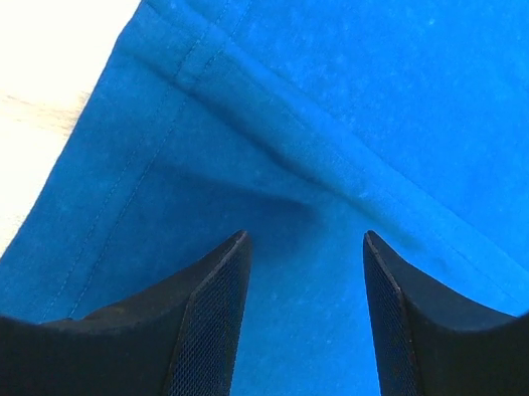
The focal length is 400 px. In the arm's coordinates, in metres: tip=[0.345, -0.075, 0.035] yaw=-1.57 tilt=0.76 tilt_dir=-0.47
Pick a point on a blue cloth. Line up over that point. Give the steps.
Blue cloth: at (437, 99)
Where the gripper would land: (289, 228)
Offset right in the picture ~ 0.072 m
Offset up in the picture ~ 0.053 m
Picture right, in the arm's axes = (cos(yaw), sin(yaw)) = (cos(-1.57), sin(-1.57)) = (0.001, -1.000)
Picture up, in the arm's axes = (-sin(yaw), cos(yaw)) = (1.000, 0.001)
Move = offset right * picture right + offset up * picture up = 0.072 * (0.001, -1.000) + 0.053 * (1.000, 0.001) = (0.053, -0.072) m
New position = tip + move = (0.345, -0.075) + (0.053, -0.072) = (0.398, -0.147) m
Distance to move = sqrt(0.053**2 + (-0.072)**2) = 0.089 m
Lined up already (within 0.02 m)? 0.089 >= 0.02, so no
